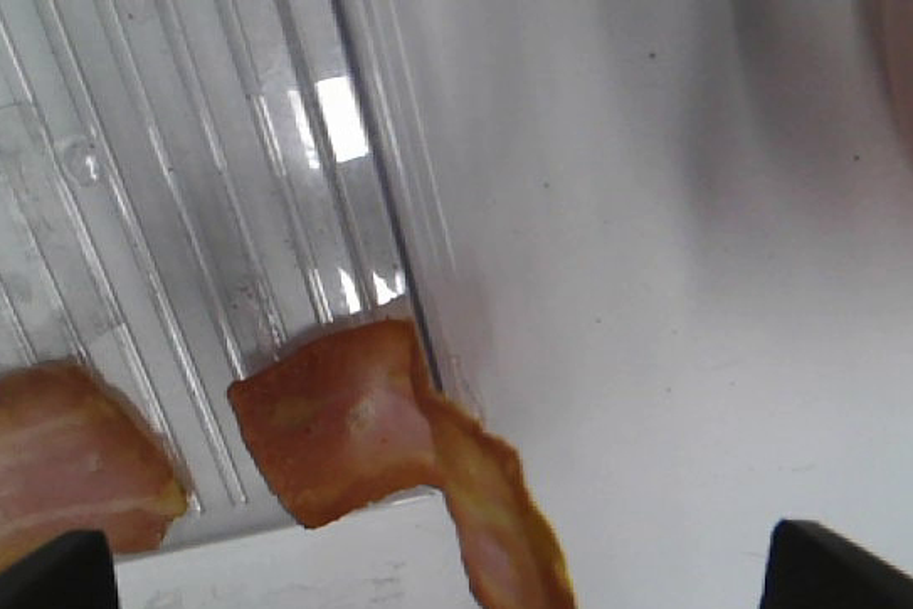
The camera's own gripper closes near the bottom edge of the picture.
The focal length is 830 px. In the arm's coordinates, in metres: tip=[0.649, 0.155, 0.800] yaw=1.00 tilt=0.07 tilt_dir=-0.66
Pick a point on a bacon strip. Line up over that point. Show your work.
Bacon strip: pixel (347, 424)
Spot straight below the gripper: (436, 372)
Gap right in the picture ≈ -0.020 m
Gap up in the picture ≈ -0.011 m
Picture right, in the arm's axes = (cos(yaw), sin(yaw)) = (cos(1.00), sin(1.00)) = (0.540, 0.841)
Picture up, in the arm's axes = (-sin(yaw), cos(yaw)) = (-0.841, 0.540)
Move = gap right × picture right + gap up × picture up = -0.020 × (0.540, 0.841) + (-0.011) × (-0.841, 0.540) = (-0.002, -0.023) m
Goal = tip + move = (0.649, 0.155) + (-0.002, -0.023) = (0.647, 0.132) m
Distance to move = √((-0.002)² + (-0.023)²) = 0.023 m
Lined up before moving (within 0.02 m)? 0.023 ≥ 0.02, so no
